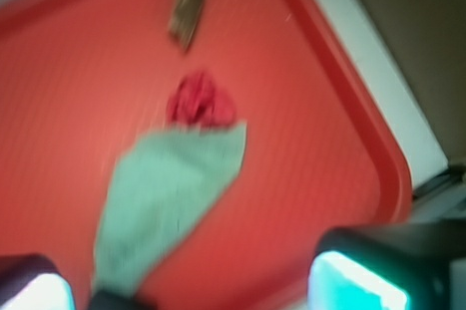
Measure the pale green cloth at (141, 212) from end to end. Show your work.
Actual span ≈ 13.4 cm
Opposite edges: (95, 268), (209, 130)
Span in the image = √((209 − 95)² + (268 − 130)²) = 179 px
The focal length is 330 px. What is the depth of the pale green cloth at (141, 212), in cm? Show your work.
Distance = focal length × actual span / span in the image = 330 × 13.4 / 179 = 24.7 cm
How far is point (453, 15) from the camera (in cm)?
21.0
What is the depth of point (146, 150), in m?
0.253
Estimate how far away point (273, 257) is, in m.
0.254
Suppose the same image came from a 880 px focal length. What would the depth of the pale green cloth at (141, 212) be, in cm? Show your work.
Distance = focal length × actual span / span in the image = 880 × 13.4 / 179 = 65.9 cm
